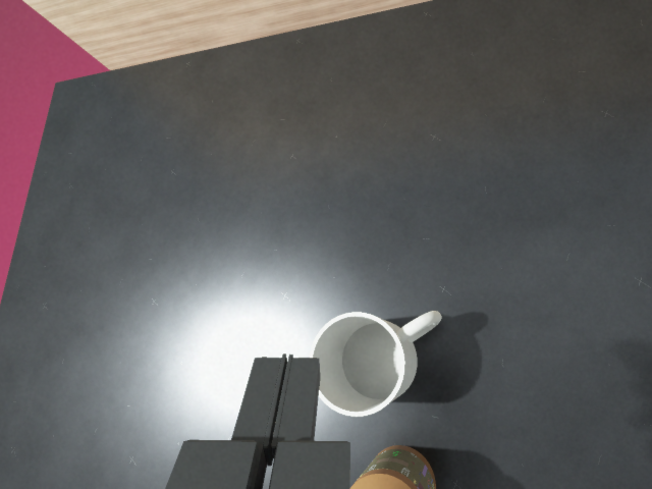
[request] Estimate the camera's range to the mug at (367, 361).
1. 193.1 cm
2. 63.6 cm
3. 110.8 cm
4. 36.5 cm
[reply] 4
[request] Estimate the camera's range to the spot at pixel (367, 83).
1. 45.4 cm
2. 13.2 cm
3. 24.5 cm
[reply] 1
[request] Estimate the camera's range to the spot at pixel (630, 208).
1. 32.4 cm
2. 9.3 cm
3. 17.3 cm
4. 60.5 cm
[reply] 1
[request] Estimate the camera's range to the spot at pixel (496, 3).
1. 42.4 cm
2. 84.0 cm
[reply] 1
